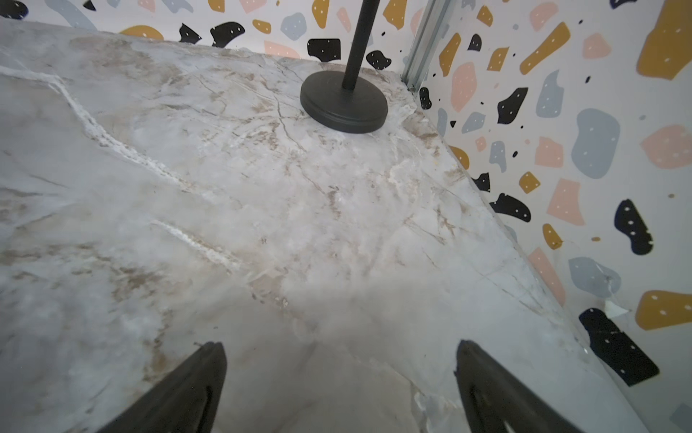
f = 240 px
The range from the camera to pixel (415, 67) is 43 centimetres.
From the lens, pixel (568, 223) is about 26 centimetres away.
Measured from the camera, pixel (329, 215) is 21 centimetres away.
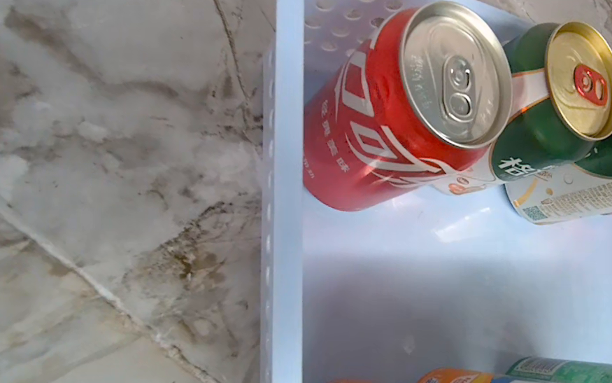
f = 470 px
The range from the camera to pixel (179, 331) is 24 centimetres.
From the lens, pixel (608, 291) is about 34 centimetres away.
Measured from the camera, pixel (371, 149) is 19 centimetres away.
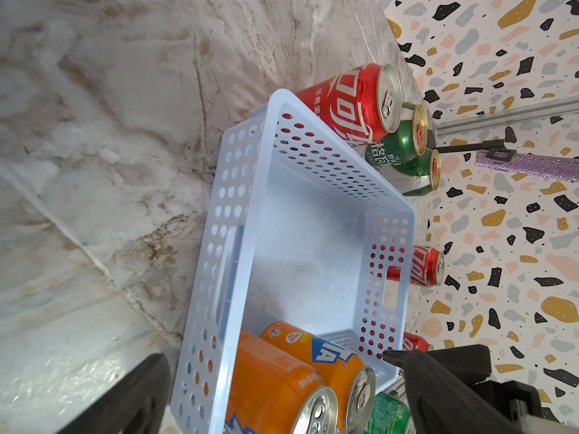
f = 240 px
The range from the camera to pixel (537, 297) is 64 centimetres.
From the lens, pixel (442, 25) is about 50 centimetres away.
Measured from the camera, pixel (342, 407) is 18 centimetres away.
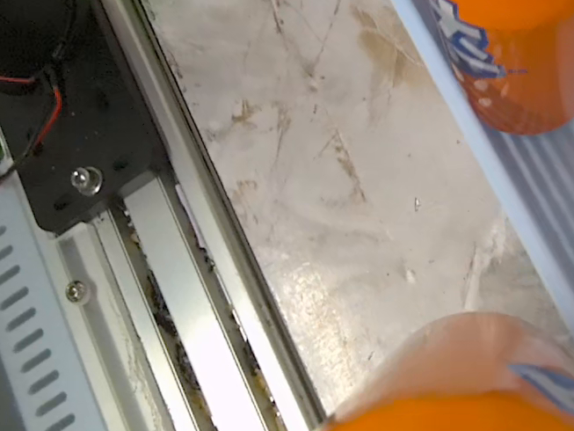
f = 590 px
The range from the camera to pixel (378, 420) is 7 centimetres.
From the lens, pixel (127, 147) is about 33 centimetres away.
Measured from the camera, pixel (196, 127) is 33 centimetres away.
